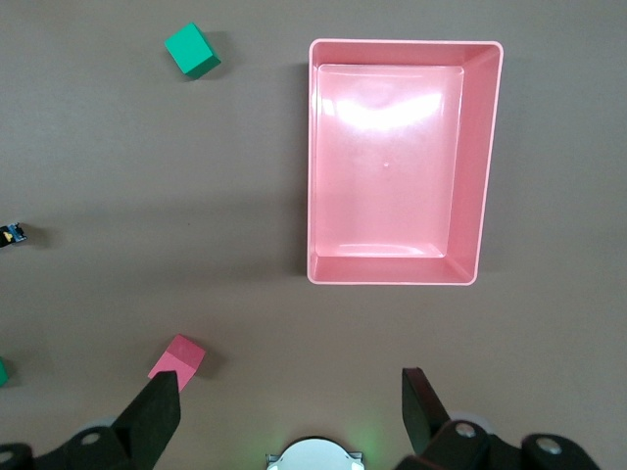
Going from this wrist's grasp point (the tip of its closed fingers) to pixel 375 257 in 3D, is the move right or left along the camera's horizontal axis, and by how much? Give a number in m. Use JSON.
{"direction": "right", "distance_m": 0.110}

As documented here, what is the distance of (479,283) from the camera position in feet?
2.102

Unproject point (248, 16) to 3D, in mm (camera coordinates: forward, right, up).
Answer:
(542, -97, 318)

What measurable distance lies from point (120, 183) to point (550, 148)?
67.8cm

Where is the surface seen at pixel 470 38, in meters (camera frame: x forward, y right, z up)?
(0.546, 0.225, 0.288)

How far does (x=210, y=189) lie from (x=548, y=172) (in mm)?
536

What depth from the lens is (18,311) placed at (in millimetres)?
660

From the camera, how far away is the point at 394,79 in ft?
1.833

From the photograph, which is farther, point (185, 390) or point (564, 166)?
point (185, 390)

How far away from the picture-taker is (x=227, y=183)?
23.72 inches

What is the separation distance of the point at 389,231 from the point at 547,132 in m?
0.283

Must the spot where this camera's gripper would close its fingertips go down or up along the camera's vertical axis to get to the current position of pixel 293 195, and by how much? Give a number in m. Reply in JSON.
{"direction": "up", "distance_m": 0.125}

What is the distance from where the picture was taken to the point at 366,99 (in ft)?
1.859

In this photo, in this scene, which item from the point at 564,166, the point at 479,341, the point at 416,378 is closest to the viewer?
the point at 416,378

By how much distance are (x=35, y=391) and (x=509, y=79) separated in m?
0.975

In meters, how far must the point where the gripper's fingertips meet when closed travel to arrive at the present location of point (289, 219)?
0.462

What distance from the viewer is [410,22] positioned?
54.1cm

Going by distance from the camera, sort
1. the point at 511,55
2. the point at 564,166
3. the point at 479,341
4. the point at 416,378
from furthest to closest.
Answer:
1. the point at 479,341
2. the point at 564,166
3. the point at 511,55
4. the point at 416,378

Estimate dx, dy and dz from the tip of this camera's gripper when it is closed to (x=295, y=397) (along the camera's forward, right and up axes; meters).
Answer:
(0.536, -0.027, -0.238)

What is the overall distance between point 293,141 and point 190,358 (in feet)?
1.304

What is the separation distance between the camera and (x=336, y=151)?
1.927ft

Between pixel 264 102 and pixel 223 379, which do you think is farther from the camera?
pixel 223 379

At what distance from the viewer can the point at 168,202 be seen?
2.003ft

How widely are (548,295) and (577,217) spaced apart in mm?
138

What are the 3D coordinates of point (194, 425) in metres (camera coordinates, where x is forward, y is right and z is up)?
(0.718, -0.231, -0.361)

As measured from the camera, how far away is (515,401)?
699 millimetres

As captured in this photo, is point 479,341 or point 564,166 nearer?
point 564,166
